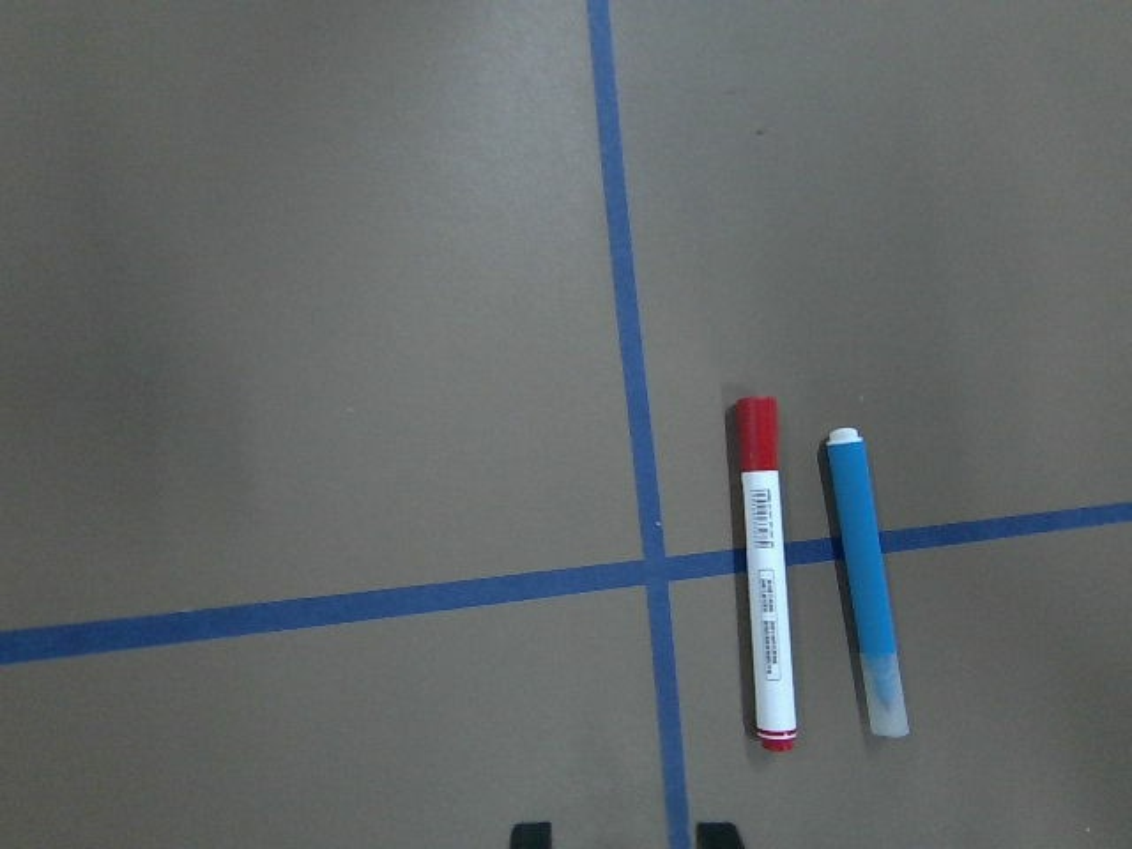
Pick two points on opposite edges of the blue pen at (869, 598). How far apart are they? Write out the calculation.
True size ~ 13.2 cm
Edges: (843, 429), (891, 737)
Size in the image = sqrt((891 - 843)**2 + (737 - 429)**2) = 312 px
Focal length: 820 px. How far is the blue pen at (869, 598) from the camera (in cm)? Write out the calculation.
Distance from the camera = focal length * true size / size in the image = 820 * 13.2 / 312 = 34.7 cm
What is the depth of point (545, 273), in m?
0.319
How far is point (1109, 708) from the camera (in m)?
0.409
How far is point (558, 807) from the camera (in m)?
0.303
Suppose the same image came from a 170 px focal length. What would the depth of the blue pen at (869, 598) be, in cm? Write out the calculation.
Distance from the camera = focal length * true size / size in the image = 170 * 13.2 / 312 = 7.2 cm
